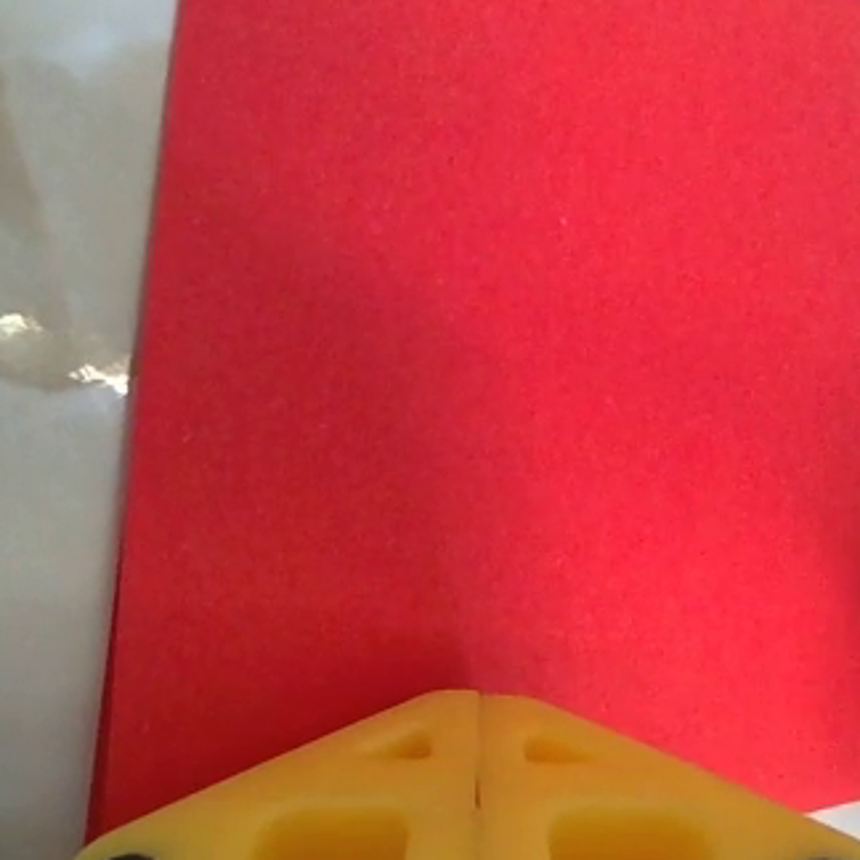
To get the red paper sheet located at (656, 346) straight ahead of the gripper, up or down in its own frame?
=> up
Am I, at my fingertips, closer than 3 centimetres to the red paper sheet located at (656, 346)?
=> nope
